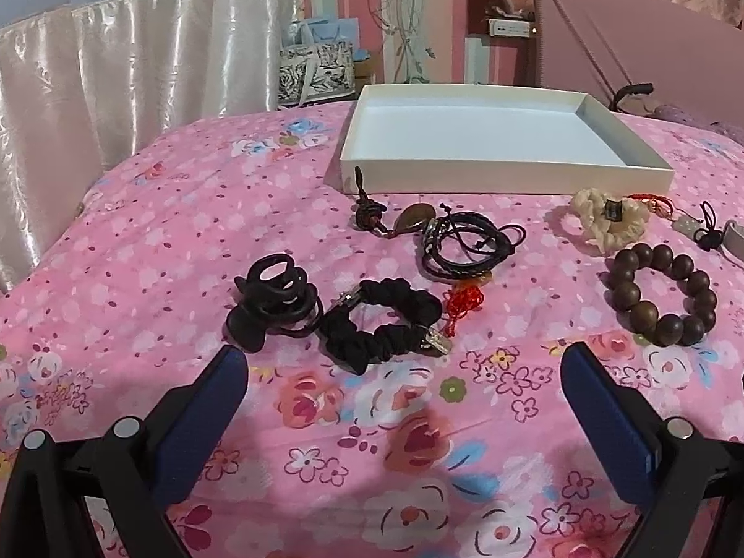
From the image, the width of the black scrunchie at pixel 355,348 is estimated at 6.6 cm.
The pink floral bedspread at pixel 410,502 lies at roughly 13.7 cm from the camera.
